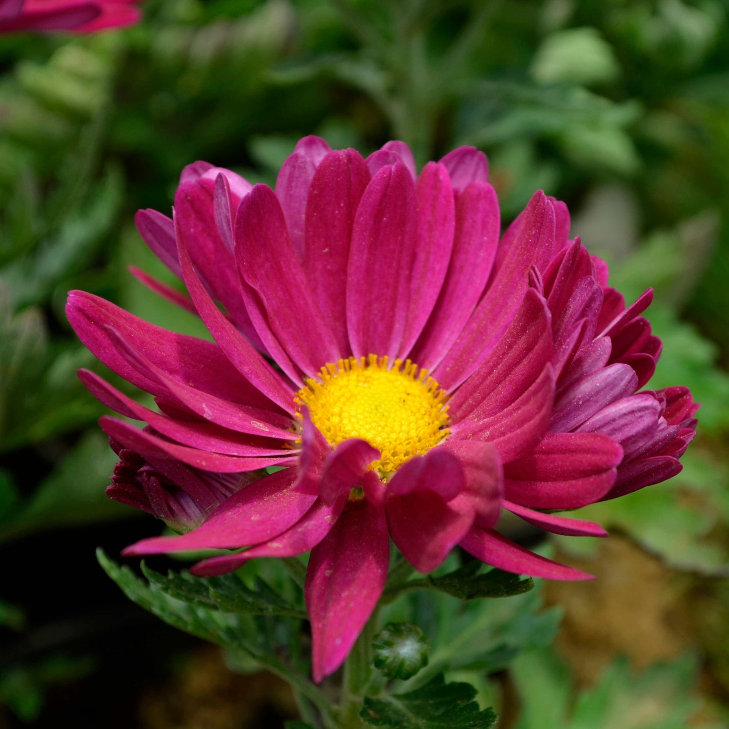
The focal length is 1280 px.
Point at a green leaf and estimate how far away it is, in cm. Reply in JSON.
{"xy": [223, 593], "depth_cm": 13.2}
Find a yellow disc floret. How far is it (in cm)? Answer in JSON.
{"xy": [378, 407], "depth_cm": 14.9}
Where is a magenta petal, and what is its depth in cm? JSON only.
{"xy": [187, 427], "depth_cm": 13.2}
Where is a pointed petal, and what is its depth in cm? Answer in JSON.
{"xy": [162, 352], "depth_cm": 13.6}
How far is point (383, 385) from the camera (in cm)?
15.3
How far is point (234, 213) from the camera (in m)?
0.138
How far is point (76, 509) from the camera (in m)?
0.222
